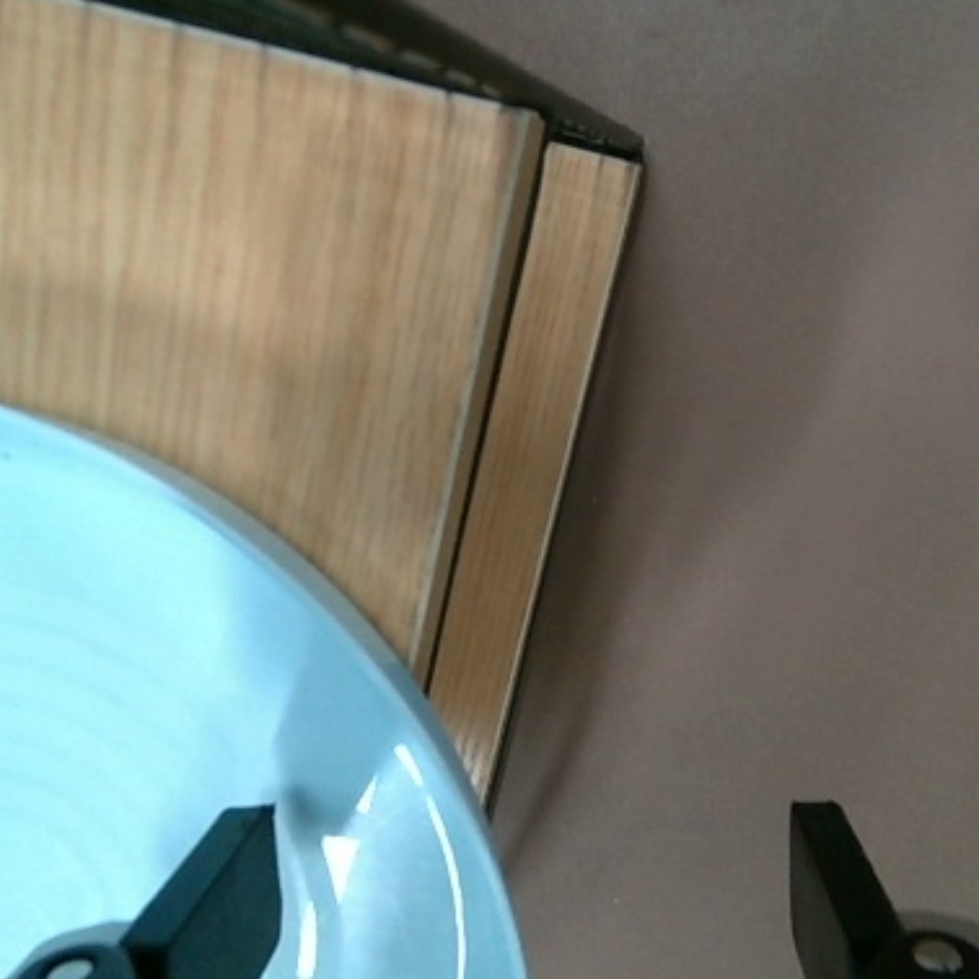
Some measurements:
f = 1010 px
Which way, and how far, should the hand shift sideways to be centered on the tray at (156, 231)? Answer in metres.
0.05 metres to the left

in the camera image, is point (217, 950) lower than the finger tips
yes

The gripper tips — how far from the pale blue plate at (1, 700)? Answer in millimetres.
87 millimetres

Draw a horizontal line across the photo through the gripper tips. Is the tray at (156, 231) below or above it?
above

